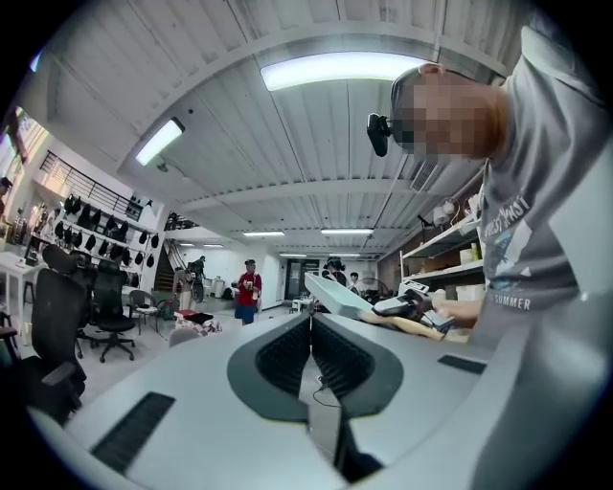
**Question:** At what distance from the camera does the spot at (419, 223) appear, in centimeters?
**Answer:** 303.0 centimeters

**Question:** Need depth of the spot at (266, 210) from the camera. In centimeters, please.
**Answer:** 335.5 centimeters

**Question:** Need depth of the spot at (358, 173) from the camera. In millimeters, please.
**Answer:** 2042 millimeters

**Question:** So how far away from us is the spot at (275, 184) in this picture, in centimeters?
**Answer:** 243.2 centimeters

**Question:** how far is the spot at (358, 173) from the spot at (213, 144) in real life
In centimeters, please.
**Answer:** 215.3 centimeters

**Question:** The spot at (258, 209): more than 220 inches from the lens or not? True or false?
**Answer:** False

